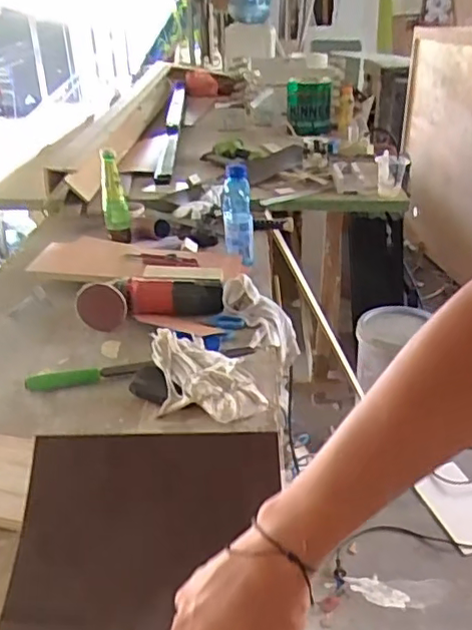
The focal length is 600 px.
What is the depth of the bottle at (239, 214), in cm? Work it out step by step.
Edge pixels: (235, 162), (244, 265)
Actual span ≈ 21.7 cm
Span in the image = √((244 - 235)² + (265 - 162)²) = 103 px
Distance = focal length × actual span / span in the image = 600 × 21.7 / 103 = 126.4 cm
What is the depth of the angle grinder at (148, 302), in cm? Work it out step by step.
Edge pixels: (76, 310), (221, 295)
Actual span ≈ 26.8 cm
Span in the image = √((221 - 76)² + (310 - 295)²) = 146 px
Distance = focal length × actual span / span in the image = 600 × 26.8 / 146 = 110.1 cm
